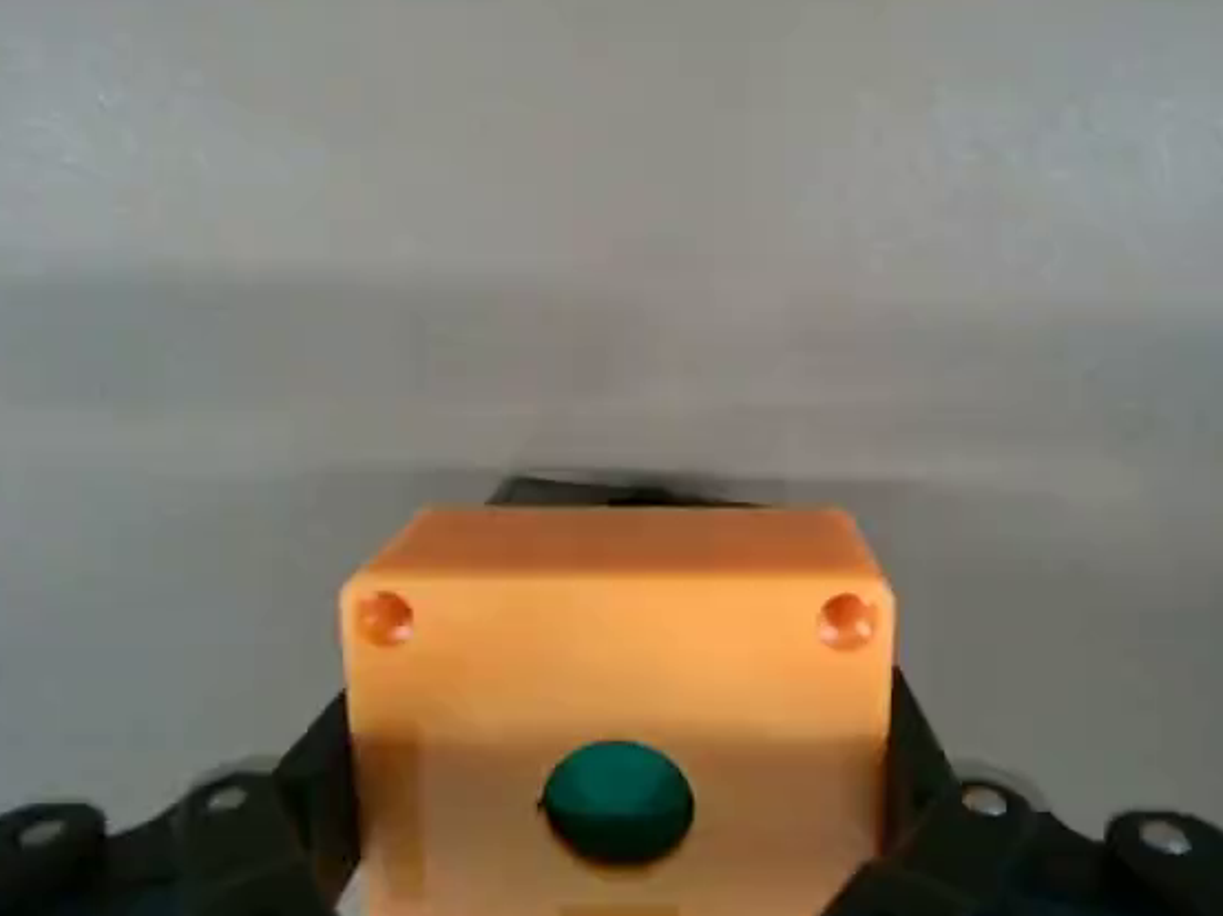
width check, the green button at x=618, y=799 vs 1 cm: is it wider yes
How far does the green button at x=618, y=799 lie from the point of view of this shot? From where the picture was taken, the green button at x=618, y=799 is about 12.2 cm away.
